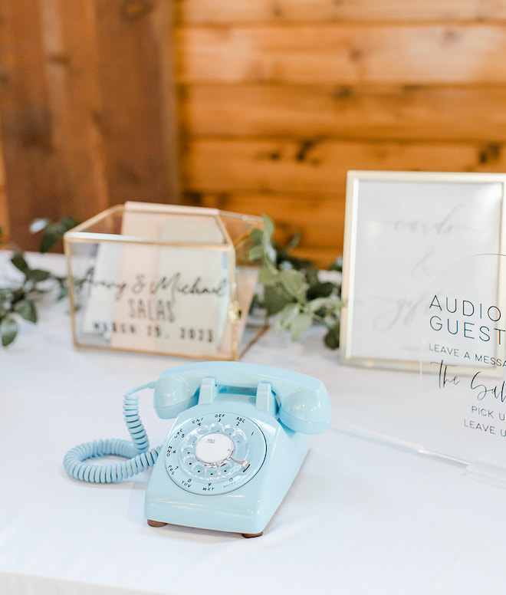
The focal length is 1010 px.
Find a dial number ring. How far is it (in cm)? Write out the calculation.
Location: (215, 453)
Opposite edges: (165, 466), (264, 439)
Apparent size = √((264 − 165)² + (466 − 439)²) = 103 px
Physical size ≈ 11.8 cm
Depth = focal length × physical size / apparent size = 1010 × 11.8 / 103 = 115.7 cm
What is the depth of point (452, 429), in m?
1.302
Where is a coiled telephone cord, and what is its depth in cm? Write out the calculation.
Location: (115, 449)
Opposite edges: (81, 480), (153, 386)
Apparent size = √((153 − 81)² + (480 − 386)²) = 118 px
Physical size ≈ 14.8 cm
Depth = focal length × physical size / apparent size = 1010 × 14.8 / 118 = 126.7 cm
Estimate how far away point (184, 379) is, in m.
1.248
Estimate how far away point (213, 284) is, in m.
1.562
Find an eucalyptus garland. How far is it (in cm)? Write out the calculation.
Location: (294, 287)
Opposite edges: (251, 232), (337, 346)
Apparent size = √((337 − 251)² + (346 − 232)²) = 143 px
Physical size ≈ 22.9 cm
Depth = focal length × physical size / apparent size = 1010 × 22.9 / 143 = 161.7 cm
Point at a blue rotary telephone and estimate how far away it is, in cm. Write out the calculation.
Location: (215, 445)
Opposite edges: (75, 477), (330, 408)
Apparent size = √((330 − 75)² + (477 − 408)²) = 264 px
Physical size ≈ 31.3 cm
Depth = focal length × physical size / apparent size = 1010 × 31.3 / 264 = 119.7 cm
